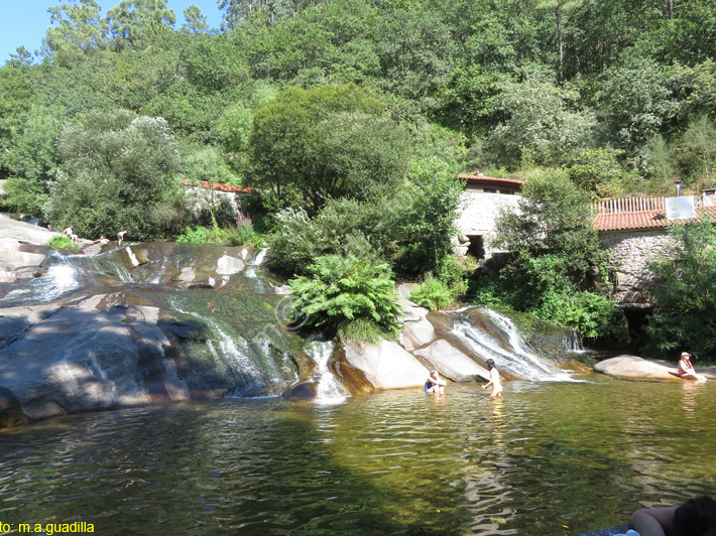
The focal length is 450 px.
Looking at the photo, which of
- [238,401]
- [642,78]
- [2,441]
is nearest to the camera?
[2,441]

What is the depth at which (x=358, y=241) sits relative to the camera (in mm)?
19817

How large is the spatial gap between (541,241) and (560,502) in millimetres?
16709

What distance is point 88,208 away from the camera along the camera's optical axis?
80.1 ft

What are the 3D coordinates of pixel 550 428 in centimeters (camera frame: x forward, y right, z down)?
(793, 333, 279)

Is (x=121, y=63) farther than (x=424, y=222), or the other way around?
(x=121, y=63)

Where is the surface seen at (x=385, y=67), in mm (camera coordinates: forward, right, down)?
(42387, 2602, -18980)

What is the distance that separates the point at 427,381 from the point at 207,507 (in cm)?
863

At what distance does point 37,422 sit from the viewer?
8.80m

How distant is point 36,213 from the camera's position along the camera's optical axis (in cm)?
2955

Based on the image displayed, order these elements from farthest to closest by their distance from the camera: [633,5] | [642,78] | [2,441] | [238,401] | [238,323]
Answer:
[633,5] > [642,78] > [238,323] > [238,401] > [2,441]

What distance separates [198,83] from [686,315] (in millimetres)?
45690

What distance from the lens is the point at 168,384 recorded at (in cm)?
1101

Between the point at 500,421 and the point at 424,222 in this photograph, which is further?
the point at 424,222

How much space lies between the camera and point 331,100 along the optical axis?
83.1 feet

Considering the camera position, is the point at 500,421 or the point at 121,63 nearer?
the point at 500,421

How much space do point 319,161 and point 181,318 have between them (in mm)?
14073

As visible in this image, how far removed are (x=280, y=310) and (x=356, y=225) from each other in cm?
653

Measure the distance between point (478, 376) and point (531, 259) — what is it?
7521 mm

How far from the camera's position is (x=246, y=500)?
4.88m

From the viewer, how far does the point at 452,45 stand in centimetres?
4190

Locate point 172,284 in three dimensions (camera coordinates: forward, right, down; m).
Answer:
(18.72, -7.72, 0.69)

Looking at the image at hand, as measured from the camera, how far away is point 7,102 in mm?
38760
